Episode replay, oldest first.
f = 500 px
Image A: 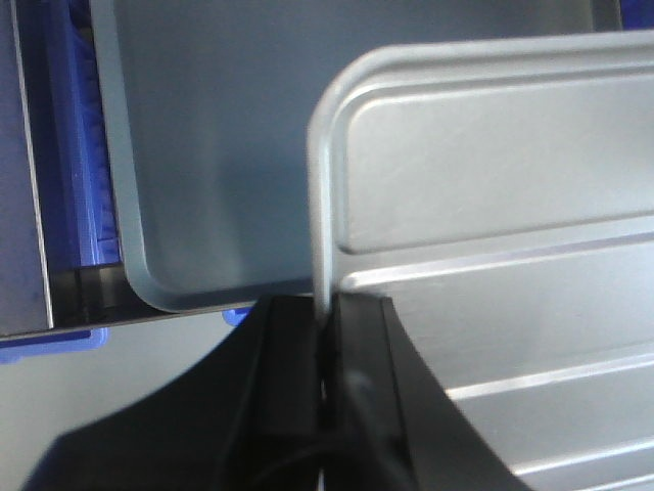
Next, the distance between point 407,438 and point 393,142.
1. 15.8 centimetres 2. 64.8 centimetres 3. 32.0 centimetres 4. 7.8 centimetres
4
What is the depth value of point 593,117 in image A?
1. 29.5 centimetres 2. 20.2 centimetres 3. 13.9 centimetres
3
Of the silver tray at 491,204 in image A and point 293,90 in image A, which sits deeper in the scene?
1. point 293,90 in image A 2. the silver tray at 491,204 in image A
1
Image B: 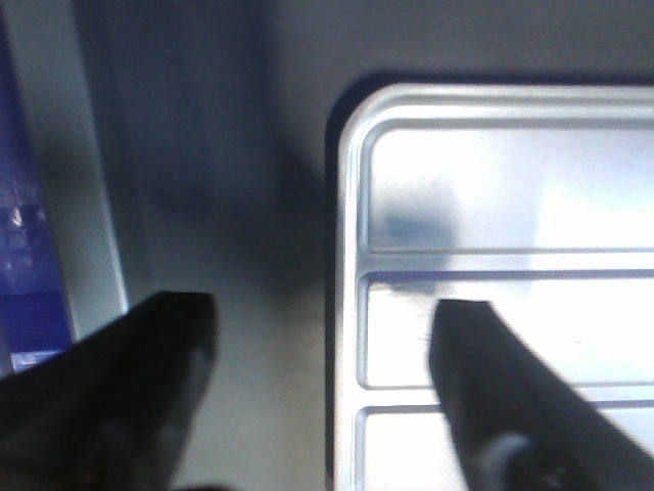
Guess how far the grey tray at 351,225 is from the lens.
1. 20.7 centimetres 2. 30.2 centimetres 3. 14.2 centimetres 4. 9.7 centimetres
3
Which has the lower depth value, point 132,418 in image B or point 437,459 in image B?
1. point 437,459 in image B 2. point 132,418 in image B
2
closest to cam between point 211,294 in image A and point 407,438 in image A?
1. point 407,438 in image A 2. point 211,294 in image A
1
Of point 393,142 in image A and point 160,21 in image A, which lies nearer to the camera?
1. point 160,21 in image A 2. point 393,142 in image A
2
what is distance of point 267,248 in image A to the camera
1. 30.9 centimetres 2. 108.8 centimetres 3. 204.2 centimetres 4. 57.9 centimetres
1
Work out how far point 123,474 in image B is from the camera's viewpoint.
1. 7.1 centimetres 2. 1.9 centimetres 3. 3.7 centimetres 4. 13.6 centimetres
1
